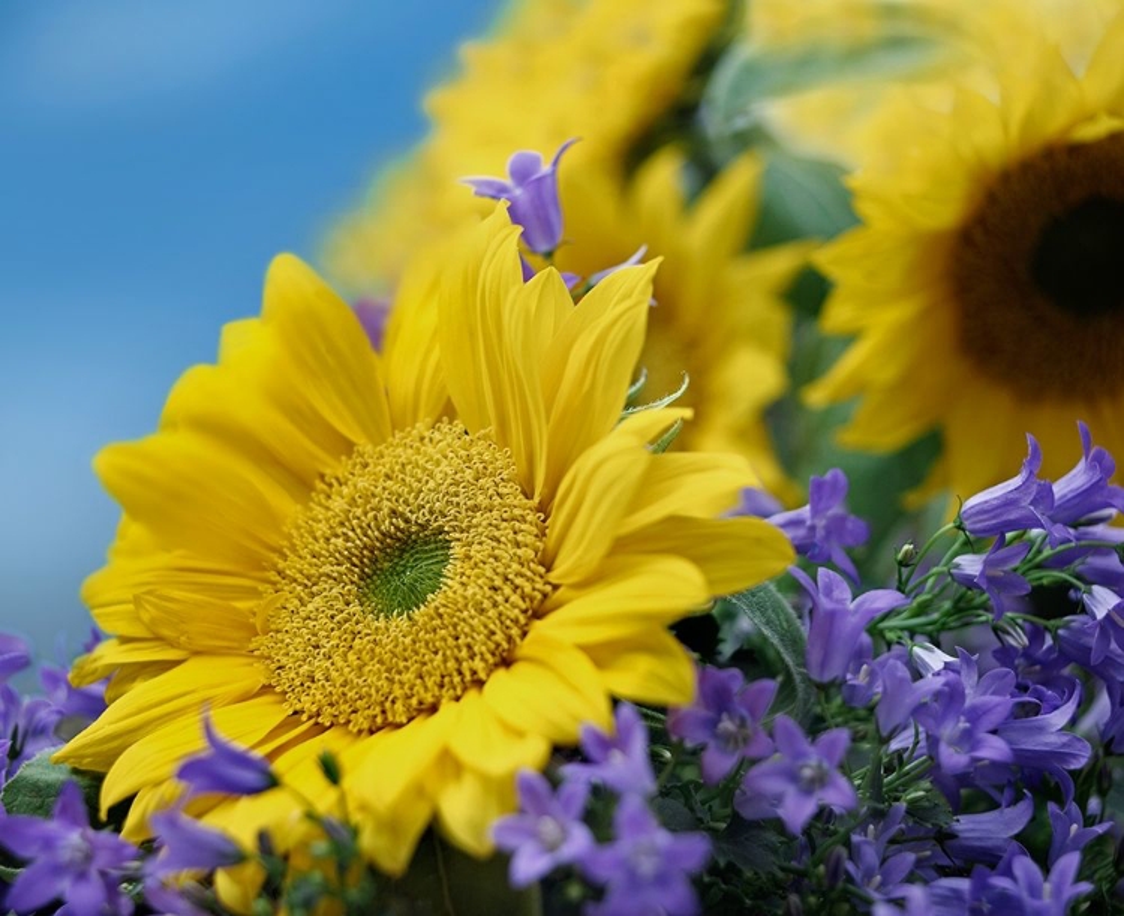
the yellow flower seen at (406, 552)_width (inches) = 5.0
depth to the yellow flower seen at (406, 552) (inches) = 15.3
the purple campanula flower seen at (544, 828) depth value (inches) = 11.8
line length the yellow flower seen at (406, 552) to the purple campanula flower seen at (544, 828) (inches) = 3.9
the sunflower center disc seen at (405, 579) est. width (inches) = 2.4
